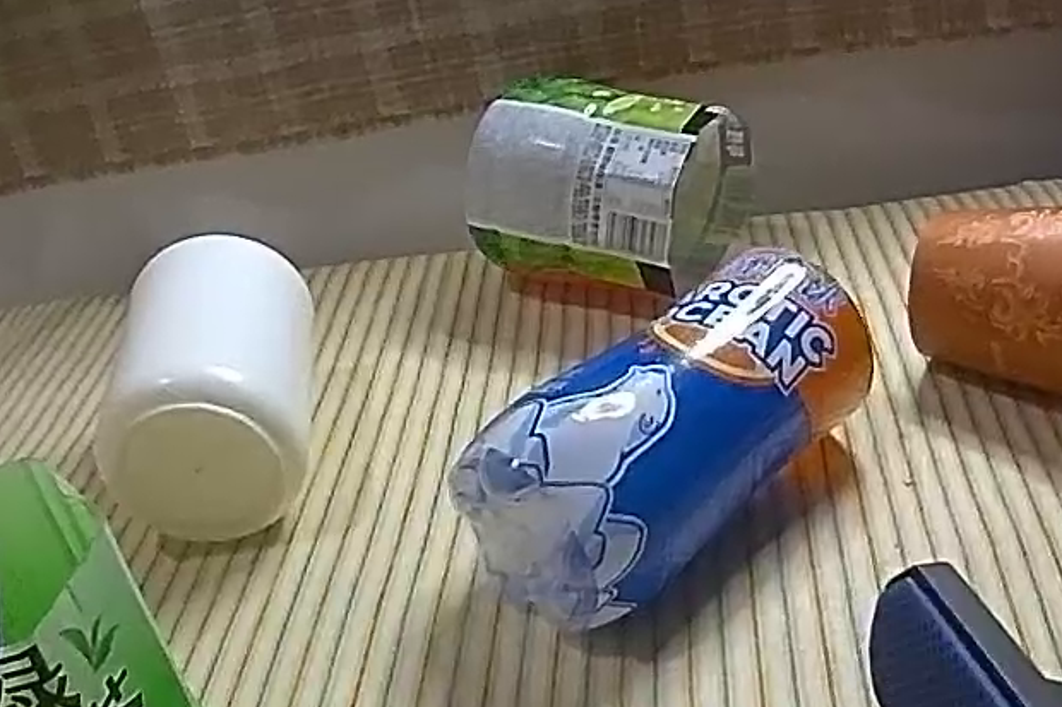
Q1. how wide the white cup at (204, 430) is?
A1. 2.7 in

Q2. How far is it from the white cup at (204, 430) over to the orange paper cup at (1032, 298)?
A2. 10.7 in

